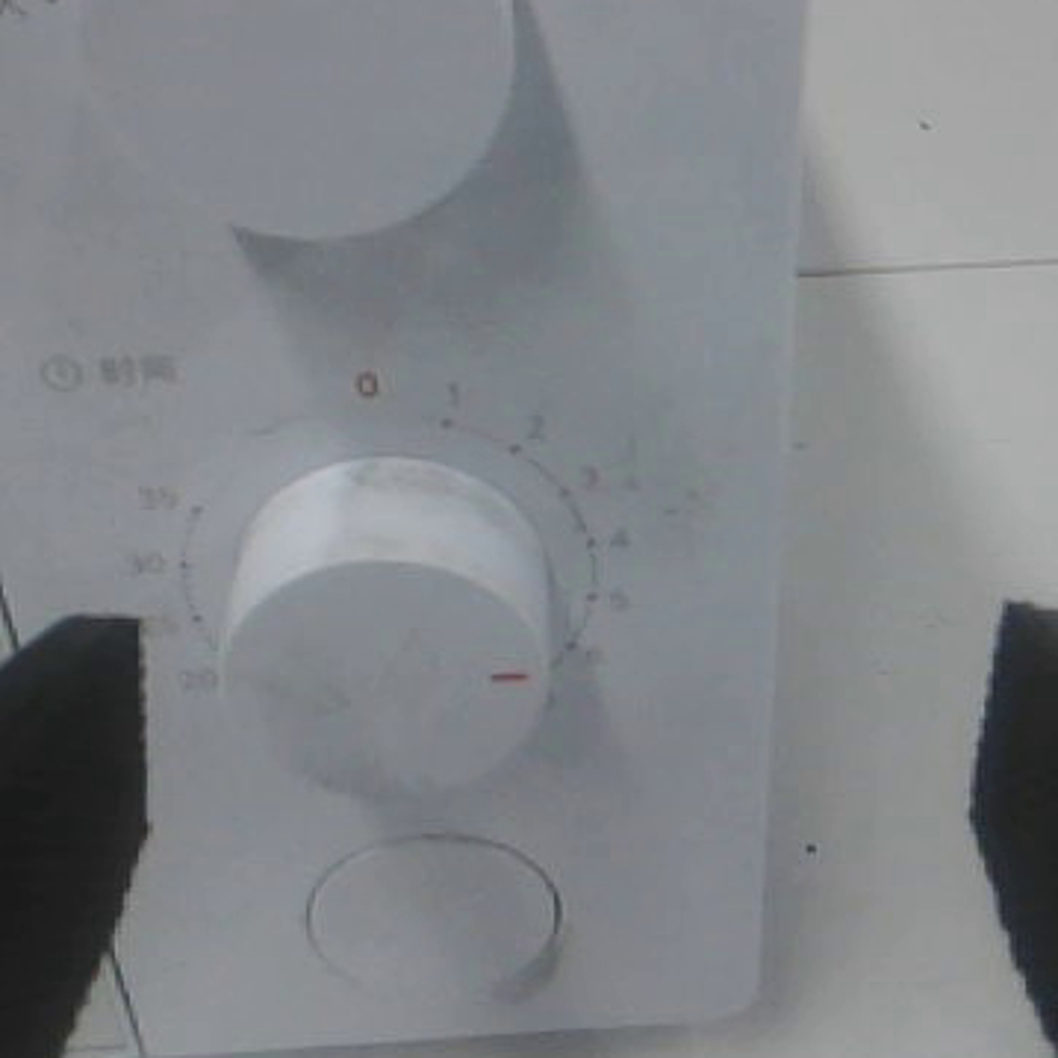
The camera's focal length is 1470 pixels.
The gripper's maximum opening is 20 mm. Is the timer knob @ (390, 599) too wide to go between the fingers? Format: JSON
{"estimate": true}
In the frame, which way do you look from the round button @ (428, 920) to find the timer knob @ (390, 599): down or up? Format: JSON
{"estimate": "up"}
